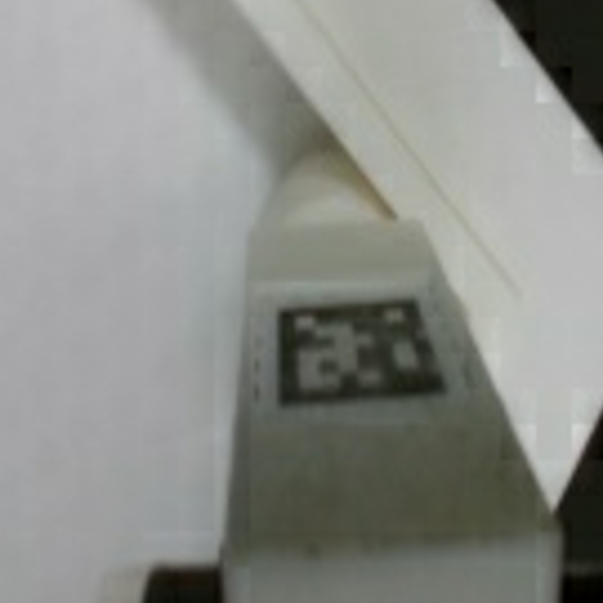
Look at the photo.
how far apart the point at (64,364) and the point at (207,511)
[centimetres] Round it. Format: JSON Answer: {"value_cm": 4}
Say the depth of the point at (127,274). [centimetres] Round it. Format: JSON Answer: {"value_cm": 16}
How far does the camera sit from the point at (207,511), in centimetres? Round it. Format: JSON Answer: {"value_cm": 17}
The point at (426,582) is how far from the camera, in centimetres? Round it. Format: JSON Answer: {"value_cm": 6}
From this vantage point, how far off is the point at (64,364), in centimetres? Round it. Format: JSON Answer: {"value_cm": 16}
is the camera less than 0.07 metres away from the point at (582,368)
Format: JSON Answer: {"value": false}
